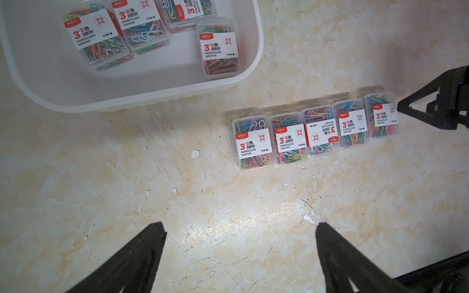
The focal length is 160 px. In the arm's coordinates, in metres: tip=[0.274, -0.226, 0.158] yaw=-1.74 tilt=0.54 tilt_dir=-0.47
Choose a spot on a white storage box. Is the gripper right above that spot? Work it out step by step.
White storage box: pixel (163, 74)
Going straight down, the gripper lands at: (218, 182)
Gap right in the picture ≈ -0.076 m
Gap up in the picture ≈ 0.142 m
Picture right, in the arm's axes = (cos(yaw), sin(yaw)) = (cos(-1.74), sin(-1.74)) = (-0.168, -0.986)
Picture up, in the arm's axes = (-sin(yaw), cos(yaw)) = (0.986, -0.168)
Move = gap right × picture right + gap up × picture up = -0.076 × (-0.168, -0.986) + 0.142 × (0.986, -0.168) = (0.153, 0.051) m
Target = tip + move = (0.274, -0.226) + (0.153, 0.051) = (0.427, -0.175) m
Distance to move = √(0.153² + 0.051²) = 0.161 m
Lined up (within 0.02 m)? 0.161 ≥ 0.02, so no
